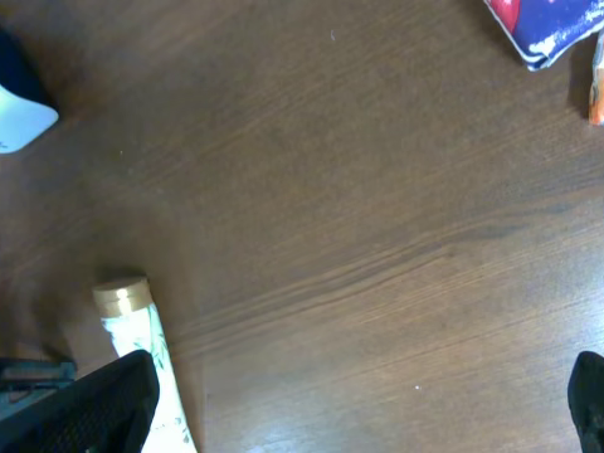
Input: What distance is the white tube from the camera at?
Output: approx. 38.9 cm
Input: How far apart sideways are the gripper tips and the white tube, and in what direction?
Output: left 22.0 cm
